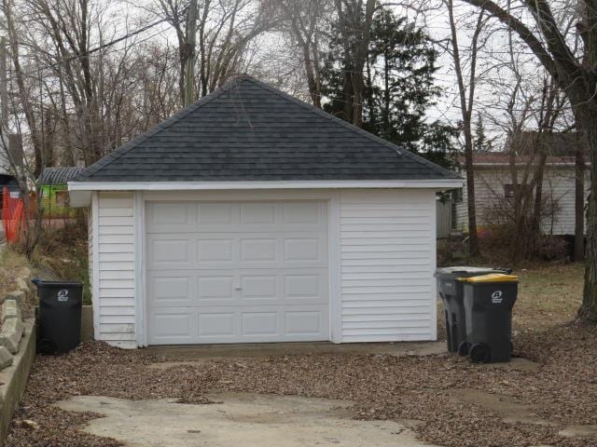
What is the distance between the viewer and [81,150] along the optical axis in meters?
27.2

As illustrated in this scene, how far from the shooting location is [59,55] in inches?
1083

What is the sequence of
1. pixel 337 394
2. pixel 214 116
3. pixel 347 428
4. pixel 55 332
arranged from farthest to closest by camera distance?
pixel 214 116, pixel 55 332, pixel 337 394, pixel 347 428

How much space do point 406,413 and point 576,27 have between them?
6.55m

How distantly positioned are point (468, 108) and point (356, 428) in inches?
700

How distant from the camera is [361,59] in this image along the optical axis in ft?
83.6

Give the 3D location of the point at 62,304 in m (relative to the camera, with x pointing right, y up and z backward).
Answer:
(-3.08, -1.05, -11.23)

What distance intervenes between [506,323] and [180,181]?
4.79 metres

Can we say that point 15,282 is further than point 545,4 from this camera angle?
Yes

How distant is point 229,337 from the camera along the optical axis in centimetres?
1255

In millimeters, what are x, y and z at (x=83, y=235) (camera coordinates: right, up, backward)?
(-5974, -324, -23969)

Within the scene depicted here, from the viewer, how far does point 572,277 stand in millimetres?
22891

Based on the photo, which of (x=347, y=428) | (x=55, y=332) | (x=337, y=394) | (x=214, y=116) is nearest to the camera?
(x=347, y=428)

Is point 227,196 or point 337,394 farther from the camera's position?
point 227,196

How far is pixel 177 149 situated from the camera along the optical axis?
12508 mm

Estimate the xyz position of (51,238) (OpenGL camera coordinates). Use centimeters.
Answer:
(-639, -40, -2234)

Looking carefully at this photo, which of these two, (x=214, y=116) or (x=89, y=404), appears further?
(x=214, y=116)

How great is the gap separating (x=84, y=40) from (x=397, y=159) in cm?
1856

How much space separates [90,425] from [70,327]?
4.27m

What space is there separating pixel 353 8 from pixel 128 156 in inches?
518

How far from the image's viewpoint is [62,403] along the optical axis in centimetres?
801

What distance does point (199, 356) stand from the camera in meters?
11.5

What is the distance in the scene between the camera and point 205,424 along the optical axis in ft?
24.0
